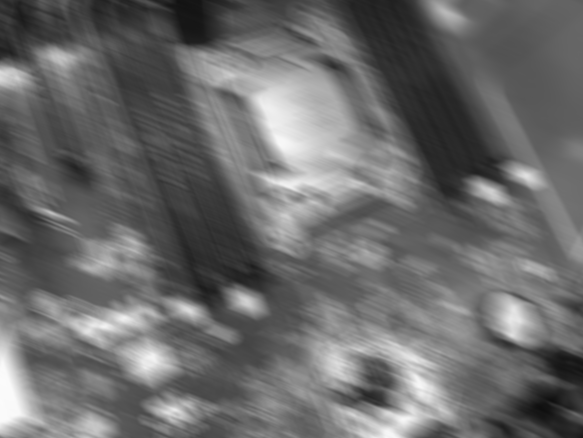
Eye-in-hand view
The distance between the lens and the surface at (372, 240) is 9.0 in.
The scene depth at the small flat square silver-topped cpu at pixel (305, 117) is 8.8 in.
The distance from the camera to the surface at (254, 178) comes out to 8.5 in.
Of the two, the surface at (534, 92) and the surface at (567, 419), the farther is the surface at (534, 92).
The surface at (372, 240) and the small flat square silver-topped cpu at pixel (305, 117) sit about 2.3 in from each other.
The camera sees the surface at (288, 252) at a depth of 8.5 in.
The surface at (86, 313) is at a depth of 7.4 in.
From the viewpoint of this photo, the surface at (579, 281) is 9.9 in away.
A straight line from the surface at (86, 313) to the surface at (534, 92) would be 8.2 in long.
